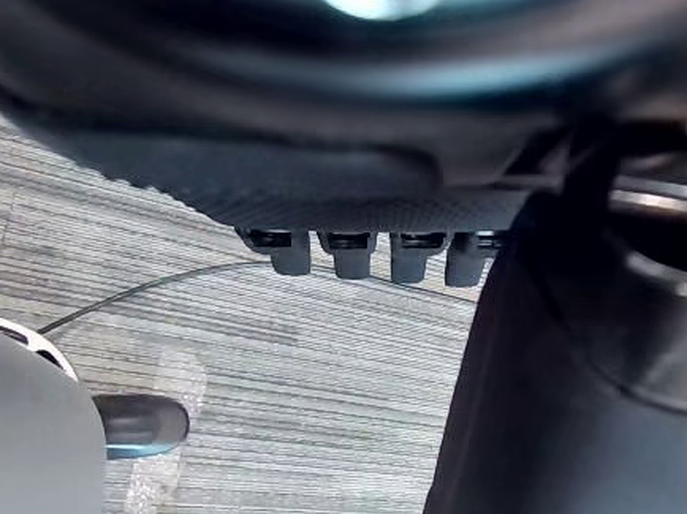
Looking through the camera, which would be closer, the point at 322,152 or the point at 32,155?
the point at 322,152

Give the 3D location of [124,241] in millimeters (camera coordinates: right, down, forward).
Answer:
(-244, -14, 561)

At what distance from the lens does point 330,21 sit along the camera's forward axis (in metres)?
0.048

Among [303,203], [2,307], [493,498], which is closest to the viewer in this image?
[493,498]

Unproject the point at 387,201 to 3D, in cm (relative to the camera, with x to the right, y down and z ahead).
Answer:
(0.6, -0.8, 6.8)

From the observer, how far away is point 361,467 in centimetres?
58.3

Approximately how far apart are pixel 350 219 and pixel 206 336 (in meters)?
0.535

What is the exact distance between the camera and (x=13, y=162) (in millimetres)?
555

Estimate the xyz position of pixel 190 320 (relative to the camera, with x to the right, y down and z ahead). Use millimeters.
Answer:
(-182, 78, 576)

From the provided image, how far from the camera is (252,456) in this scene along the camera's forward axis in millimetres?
556

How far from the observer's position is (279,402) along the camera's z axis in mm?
578

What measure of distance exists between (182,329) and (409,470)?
0.342 meters

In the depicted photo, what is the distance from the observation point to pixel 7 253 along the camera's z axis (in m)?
0.533

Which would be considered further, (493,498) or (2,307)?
(2,307)

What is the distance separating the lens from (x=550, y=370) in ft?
0.142

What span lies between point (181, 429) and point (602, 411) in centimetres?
54.9

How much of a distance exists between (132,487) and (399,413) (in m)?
0.328

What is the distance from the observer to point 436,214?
0.072m

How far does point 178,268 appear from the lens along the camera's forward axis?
56.6cm

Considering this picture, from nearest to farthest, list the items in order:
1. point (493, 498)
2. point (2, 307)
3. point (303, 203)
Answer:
point (493, 498)
point (303, 203)
point (2, 307)

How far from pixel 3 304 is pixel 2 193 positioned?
0.119 metres

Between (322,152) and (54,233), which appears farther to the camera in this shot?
(54,233)

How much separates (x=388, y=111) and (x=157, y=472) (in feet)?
1.920
